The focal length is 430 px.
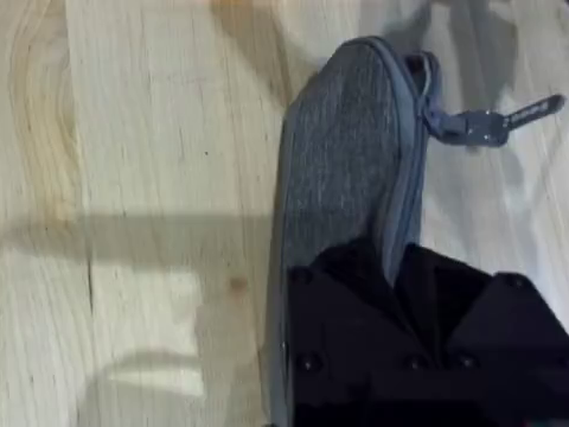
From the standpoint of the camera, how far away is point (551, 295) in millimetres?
303

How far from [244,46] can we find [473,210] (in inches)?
7.53

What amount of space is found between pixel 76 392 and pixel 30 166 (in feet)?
0.43

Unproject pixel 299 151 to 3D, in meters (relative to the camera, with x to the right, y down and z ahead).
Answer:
(0.008, -0.032, 0.224)

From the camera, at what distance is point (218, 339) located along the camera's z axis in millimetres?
255

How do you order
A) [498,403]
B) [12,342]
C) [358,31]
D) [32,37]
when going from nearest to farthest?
[498,403] → [12,342] → [32,37] → [358,31]

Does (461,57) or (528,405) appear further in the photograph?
(461,57)

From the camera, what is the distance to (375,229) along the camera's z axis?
188mm

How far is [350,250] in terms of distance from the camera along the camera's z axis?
0.584ft

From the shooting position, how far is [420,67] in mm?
197

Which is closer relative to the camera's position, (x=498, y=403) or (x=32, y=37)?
(x=498, y=403)

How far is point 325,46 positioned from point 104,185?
6.77 inches

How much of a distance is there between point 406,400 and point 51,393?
0.21 meters

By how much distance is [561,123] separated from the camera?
0.33 m

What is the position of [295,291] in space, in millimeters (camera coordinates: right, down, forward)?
(4, 27, 152)

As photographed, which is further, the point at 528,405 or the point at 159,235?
the point at 159,235

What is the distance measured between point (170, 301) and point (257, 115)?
0.13m

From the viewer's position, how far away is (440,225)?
0.29 meters

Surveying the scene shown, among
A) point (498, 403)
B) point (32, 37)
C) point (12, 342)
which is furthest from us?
point (32, 37)

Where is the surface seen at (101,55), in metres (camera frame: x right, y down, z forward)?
(-0.114, -0.098, 0.267)

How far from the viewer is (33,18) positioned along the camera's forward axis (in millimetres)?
262

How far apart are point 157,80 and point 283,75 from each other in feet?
0.27

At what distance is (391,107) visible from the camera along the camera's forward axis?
0.628 feet
